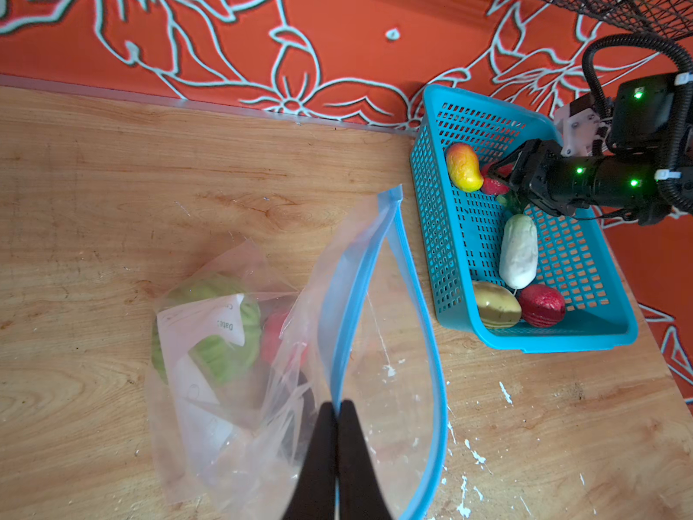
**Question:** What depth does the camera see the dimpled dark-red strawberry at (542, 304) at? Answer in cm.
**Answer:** 42.7 cm

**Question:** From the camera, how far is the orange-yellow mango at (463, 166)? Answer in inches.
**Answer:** 19.1 in

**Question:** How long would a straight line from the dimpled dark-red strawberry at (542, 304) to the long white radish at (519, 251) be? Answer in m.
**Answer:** 0.077 m

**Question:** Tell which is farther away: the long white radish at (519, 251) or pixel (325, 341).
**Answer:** The long white radish at (519, 251)

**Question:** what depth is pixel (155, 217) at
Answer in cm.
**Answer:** 33.8 cm

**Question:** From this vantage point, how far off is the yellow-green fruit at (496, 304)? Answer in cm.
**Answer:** 38.7 cm

